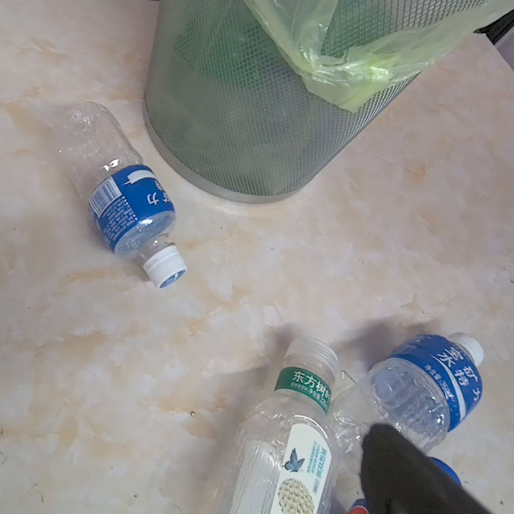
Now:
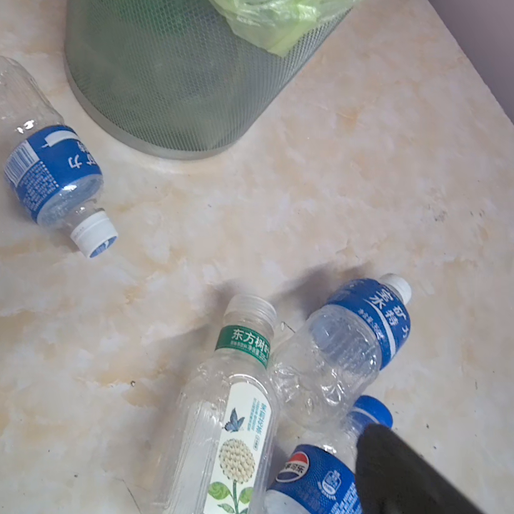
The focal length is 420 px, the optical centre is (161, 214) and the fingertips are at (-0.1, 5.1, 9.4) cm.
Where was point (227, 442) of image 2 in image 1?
[286, 481]
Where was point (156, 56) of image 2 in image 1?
[232, 107]
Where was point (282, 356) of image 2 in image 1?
[343, 404]
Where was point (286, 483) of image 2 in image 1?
out of view
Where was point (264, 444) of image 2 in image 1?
[323, 491]
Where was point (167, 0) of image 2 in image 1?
[247, 59]
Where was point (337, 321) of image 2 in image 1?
[401, 375]
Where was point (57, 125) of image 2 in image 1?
[137, 164]
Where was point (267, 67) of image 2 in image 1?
[337, 121]
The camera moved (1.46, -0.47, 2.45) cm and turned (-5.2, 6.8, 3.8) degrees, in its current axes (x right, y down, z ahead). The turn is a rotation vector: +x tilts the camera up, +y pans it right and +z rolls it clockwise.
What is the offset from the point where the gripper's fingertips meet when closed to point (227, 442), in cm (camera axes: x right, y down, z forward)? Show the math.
Match in image 1: (286, 481)
Lens distortion: small, but non-square pixels can throw off triangulation
Depth by eye ≈ 25.4 cm
Right of the camera ≈ 4.0 cm
Down from the camera ≈ 12.9 cm
Offset = (right, down, depth) - fingertips = (4.0, 12.9, 25.4) - (-0.1, 5.1, 9.4) = (4.1, 7.8, 16.0) cm
Between the fingers? no
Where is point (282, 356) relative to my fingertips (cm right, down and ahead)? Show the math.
Match in image 1: (343, 404)
Lens distortion: small, but non-square pixels can throw off triangulation
Depth by eye ≈ 31.4 cm
Right of the camera ≈ 9.0 cm
Down from the camera ≈ 9.9 cm
Offset = (right, down, depth) - fingertips = (9.0, 9.9, 31.4) - (-0.1, 5.1, 9.4) = (9.1, 4.8, 22.0) cm
Between the fingers? no
